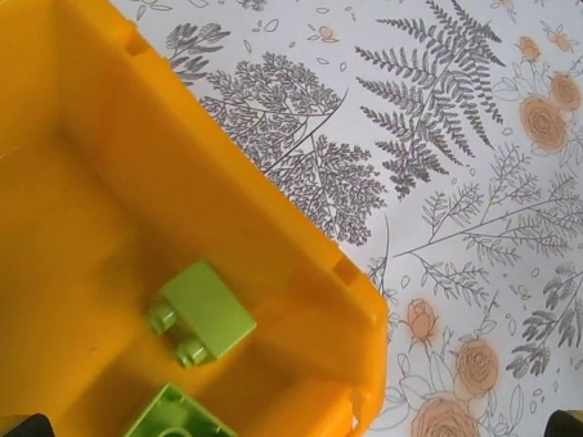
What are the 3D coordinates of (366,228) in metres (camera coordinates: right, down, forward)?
(0.037, 0.005, 0.249)

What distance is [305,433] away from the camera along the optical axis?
0.160 m

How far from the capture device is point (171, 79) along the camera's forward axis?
145mm

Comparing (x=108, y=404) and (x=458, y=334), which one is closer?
(x=108, y=404)

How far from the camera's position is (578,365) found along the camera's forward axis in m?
0.276

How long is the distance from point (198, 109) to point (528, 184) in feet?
0.773

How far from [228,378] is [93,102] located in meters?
0.114

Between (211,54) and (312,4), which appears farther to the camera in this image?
(312,4)

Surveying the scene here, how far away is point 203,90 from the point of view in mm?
239

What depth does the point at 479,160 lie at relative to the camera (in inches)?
11.69

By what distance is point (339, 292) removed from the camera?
0.147 meters

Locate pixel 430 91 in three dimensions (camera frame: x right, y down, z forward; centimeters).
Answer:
(8.1, -7.4, 29.9)

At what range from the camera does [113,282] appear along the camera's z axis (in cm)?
19.1

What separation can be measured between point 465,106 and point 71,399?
263 mm

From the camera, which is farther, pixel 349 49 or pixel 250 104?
pixel 349 49

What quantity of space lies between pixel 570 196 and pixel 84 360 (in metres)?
0.298

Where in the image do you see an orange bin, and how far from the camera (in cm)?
(3, 99), 16.5 cm

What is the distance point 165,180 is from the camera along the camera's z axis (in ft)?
0.563
